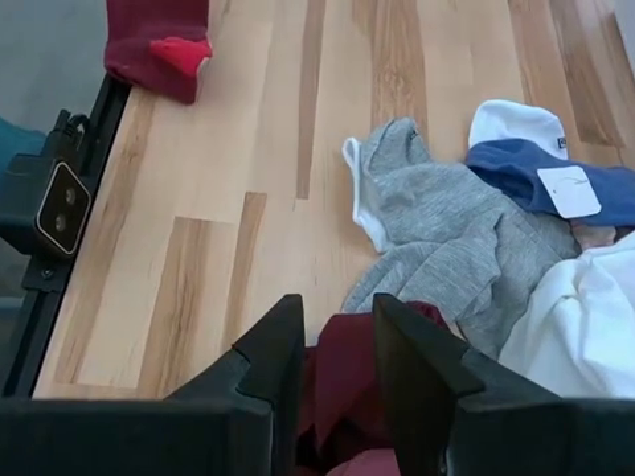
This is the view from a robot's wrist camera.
**Question:** Estimate depth: pixel (476, 175). Roughly is fine.
**Answer:** 12 inches

**Question:** Camera-to-pixel (185, 261) range? Roughly is fine.
**Answer:** 11 inches

**Question:** How far off is pixel (77, 308) from whoever took this picture? Roughly is fine.
**Answer:** 10 inches

**Question:** What distance is pixel (296, 53) from the camera at? Roughly is fine.
**Answer:** 14 inches

**Question:** How far into the scene is pixel (478, 323), counting from the camera? Roughly is fine.
**Answer:** 11 inches

**Question:** does the camera sit more than 30 inches from pixel (328, 188)
**Answer:** no

**Question:** i need the depth for pixel (287, 373)
Roughly is fine.
**Answer:** 3 inches

